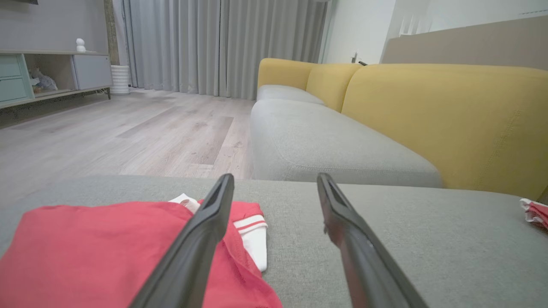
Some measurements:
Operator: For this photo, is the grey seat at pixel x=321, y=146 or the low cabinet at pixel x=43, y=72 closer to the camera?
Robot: grey seat
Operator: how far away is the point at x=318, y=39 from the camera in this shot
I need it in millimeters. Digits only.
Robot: 3216
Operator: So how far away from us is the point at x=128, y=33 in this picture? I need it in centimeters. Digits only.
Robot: 292.2
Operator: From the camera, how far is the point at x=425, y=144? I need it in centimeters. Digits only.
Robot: 78.6
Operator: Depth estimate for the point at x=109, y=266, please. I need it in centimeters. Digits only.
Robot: 13.7
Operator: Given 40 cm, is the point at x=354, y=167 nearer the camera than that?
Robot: nope
